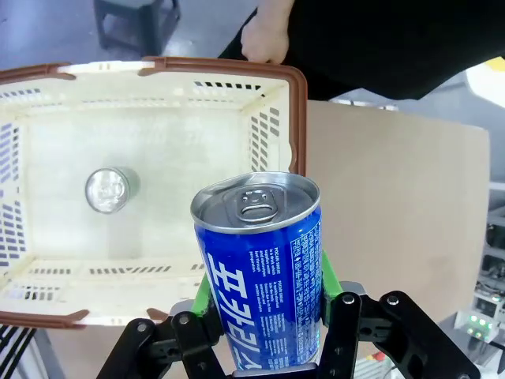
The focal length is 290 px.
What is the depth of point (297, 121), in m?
0.273
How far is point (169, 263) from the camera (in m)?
0.422
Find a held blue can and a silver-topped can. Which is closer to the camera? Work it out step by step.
Held blue can: at (264, 269), depth ≈ 9.6 cm
Silver-topped can: at (107, 190), depth ≈ 28.9 cm
Comparison: 9.6 < 28.9
Closer to the camera: held blue can
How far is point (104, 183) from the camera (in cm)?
28.8
